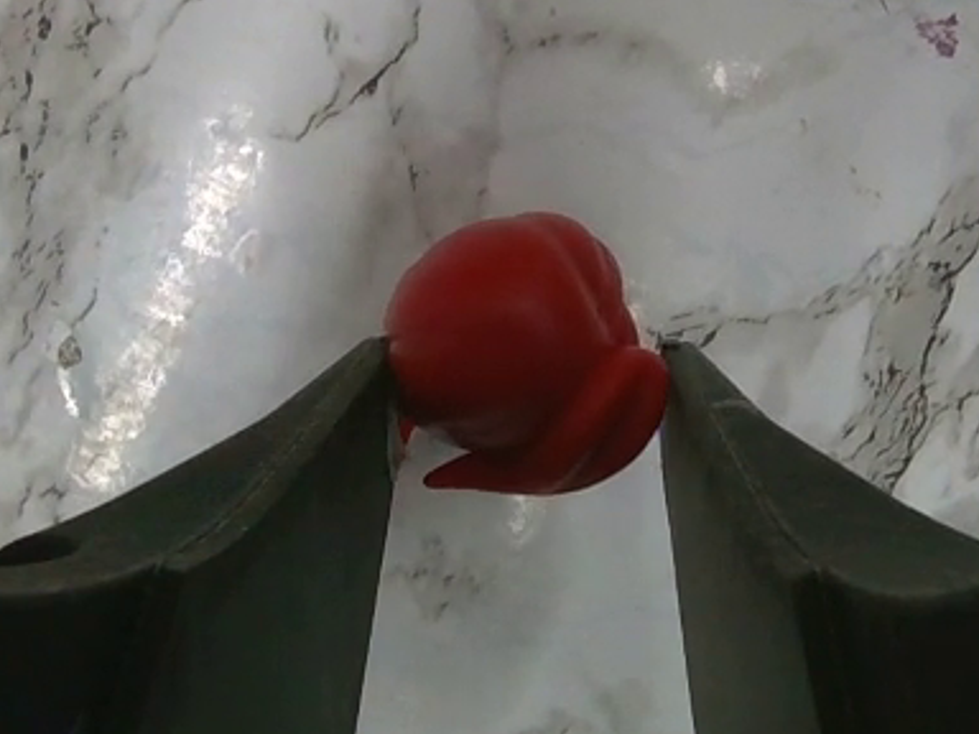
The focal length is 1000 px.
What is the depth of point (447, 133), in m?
0.164
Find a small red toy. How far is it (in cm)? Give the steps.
Location: (516, 355)
Edge pixels: (499, 220), (554, 493)
Size in the image = sqrt((554 - 499)^2 + (493 - 220)^2) = 278 px
Physical size: about 3.6 cm
Depth = focal length * physical size / size in the image = 1000 * 3.6 / 278 = 12.9 cm
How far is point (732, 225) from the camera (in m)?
0.174
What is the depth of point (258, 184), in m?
0.161
